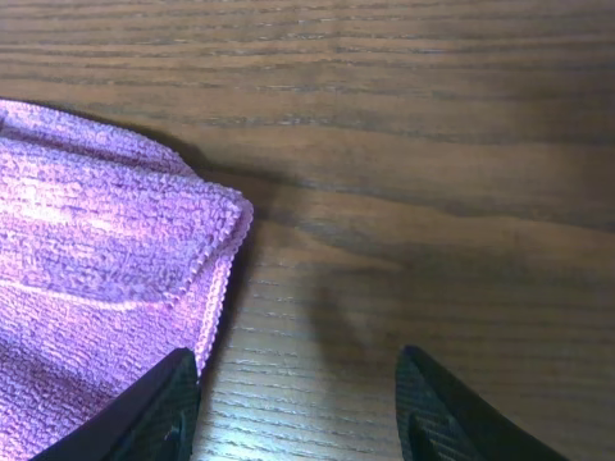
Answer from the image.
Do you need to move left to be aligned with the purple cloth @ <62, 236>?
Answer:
yes
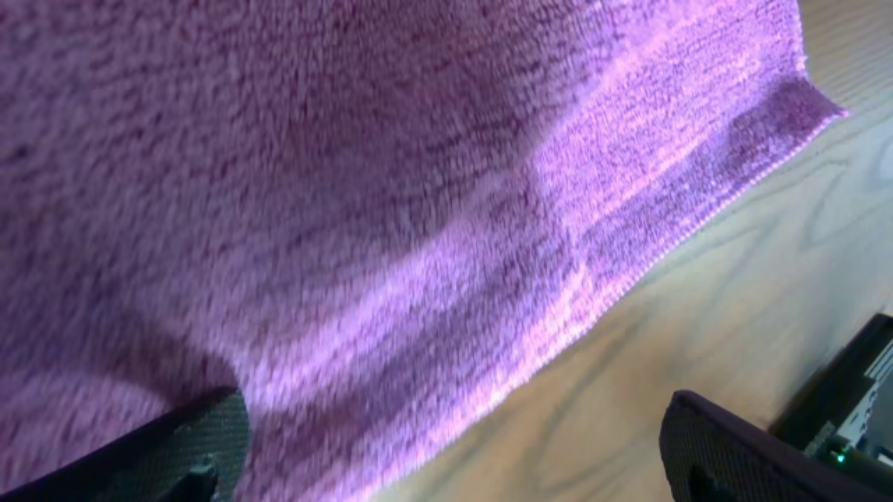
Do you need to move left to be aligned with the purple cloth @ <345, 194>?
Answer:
yes
